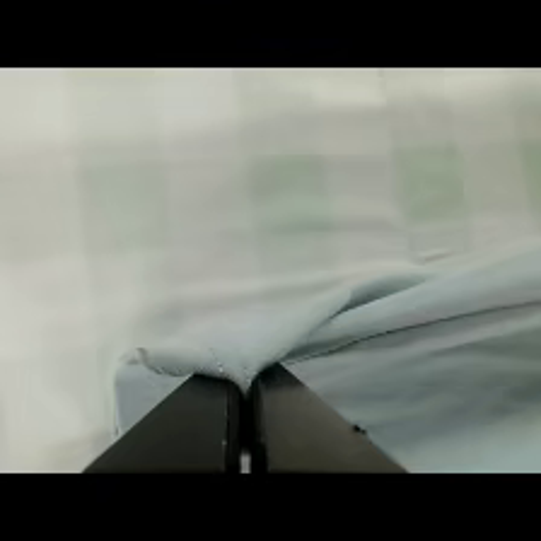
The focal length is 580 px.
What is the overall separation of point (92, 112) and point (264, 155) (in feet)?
0.264

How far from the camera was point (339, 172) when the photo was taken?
287mm

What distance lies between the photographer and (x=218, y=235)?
267mm

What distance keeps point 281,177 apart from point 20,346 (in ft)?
0.457

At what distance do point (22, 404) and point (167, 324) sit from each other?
0.067 m

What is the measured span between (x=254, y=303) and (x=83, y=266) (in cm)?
7.8

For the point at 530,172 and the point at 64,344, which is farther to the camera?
the point at 530,172

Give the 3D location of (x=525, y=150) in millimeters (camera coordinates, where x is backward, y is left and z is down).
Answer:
(-319, -150, -71)

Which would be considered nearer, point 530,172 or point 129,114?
point 129,114

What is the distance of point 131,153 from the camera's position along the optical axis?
10.27 inches

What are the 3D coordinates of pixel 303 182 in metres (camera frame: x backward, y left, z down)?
(-0.281, -0.025, -0.047)

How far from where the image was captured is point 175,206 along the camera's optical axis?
0.866ft

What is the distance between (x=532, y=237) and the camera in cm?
31.1

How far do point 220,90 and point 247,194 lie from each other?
5.1cm

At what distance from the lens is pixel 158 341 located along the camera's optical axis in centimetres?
25.4

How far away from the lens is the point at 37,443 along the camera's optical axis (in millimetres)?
236

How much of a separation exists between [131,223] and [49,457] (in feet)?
0.342

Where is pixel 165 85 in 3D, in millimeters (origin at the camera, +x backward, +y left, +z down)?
(-268, 40, -90)

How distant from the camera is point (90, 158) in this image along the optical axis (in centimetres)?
25.6

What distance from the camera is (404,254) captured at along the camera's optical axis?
29.1 cm
